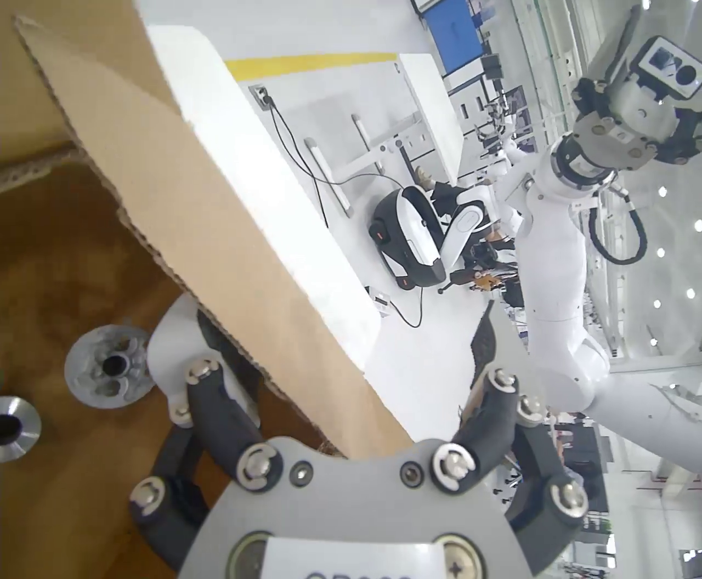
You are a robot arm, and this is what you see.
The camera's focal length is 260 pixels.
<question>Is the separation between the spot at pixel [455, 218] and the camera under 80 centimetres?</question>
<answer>no</answer>
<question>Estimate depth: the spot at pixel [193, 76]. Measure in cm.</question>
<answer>32.6 centimetres</answer>
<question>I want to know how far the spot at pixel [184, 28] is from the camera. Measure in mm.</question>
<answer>323 millimetres</answer>
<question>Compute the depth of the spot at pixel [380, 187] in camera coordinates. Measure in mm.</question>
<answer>2036 millimetres</answer>
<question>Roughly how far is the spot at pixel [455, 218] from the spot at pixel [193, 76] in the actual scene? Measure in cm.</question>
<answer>161.8 centimetres</answer>
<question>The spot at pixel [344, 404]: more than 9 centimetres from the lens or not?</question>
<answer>yes</answer>
